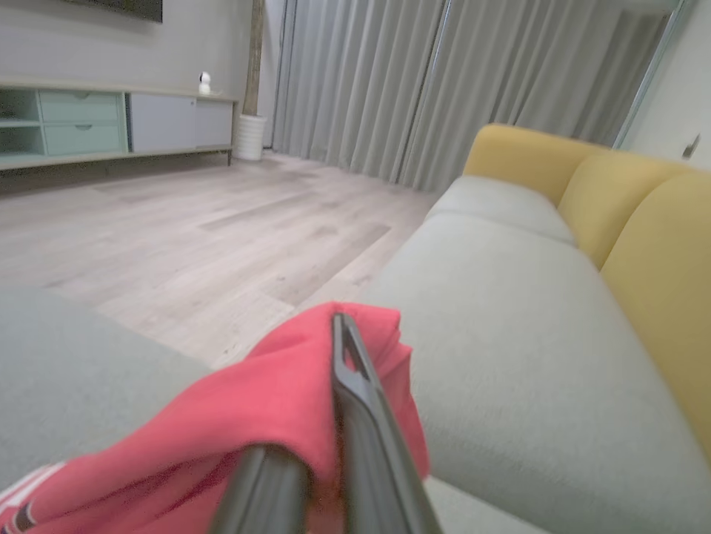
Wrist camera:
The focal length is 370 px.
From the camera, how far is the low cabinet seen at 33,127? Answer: 1.58 m.
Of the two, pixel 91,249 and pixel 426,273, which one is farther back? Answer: Pixel 91,249.
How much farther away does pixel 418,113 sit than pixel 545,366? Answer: 2.83 m.
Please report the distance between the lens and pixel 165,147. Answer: 2.25 m.
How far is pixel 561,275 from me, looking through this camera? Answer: 0.95 m.
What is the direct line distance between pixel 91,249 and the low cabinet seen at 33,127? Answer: 0.82 m.
